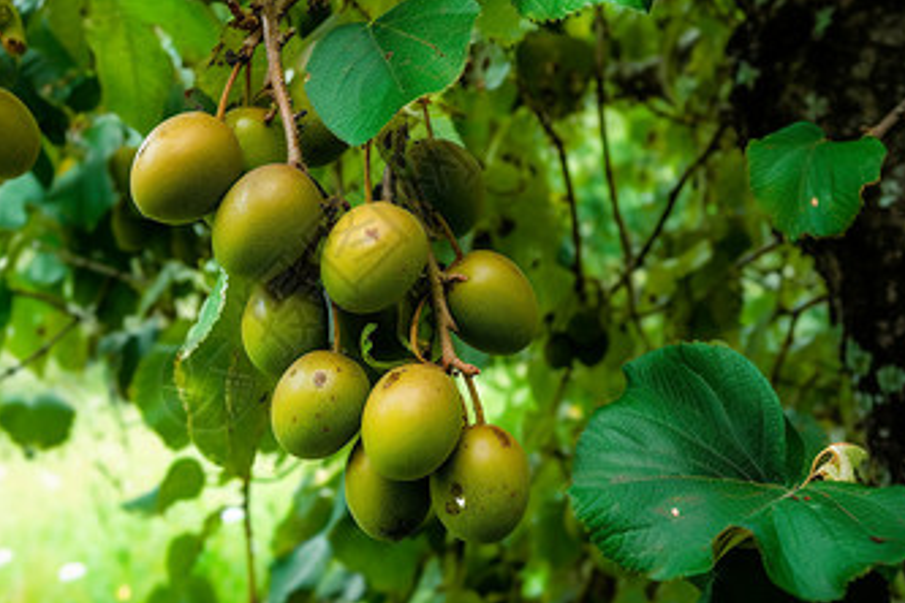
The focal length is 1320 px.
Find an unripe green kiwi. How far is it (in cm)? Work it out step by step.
Position in the image: (482, 484)
Endpoints: (471, 539), (495, 427)
Apparent span = sqrt((495 - 471)**2 + (539 - 427)**2) = 115 px
Real span ~ 4.8 cm
Distance = focal length * real span / apparent span = 1320 * 4.8 / 115 = 55.1 cm
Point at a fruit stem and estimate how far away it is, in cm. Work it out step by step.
Position in the image: (444, 321)
Endpoints: (430, 248), (457, 370)
Apparent span = sqrt((457 - 430)**2 + (370 - 248)**2) = 125 px
Real span ~ 5.4 cm
Distance = focal length * real span / apparent span = 1320 * 5.4 / 125 = 57.0 cm
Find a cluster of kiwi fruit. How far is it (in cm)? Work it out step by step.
Position in the image: (360, 294)
Endpoints: (207, 115), (512, 528)
Apparent span = sqrt((512 - 207)**2 + (528 - 115)**2) = 513 px
Real span ~ 22.1 cm
Distance = focal length * real span / apparent span = 1320 * 22.1 / 513 = 56.9 cm
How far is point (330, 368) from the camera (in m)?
0.565
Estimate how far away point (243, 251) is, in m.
0.563
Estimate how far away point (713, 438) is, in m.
0.625
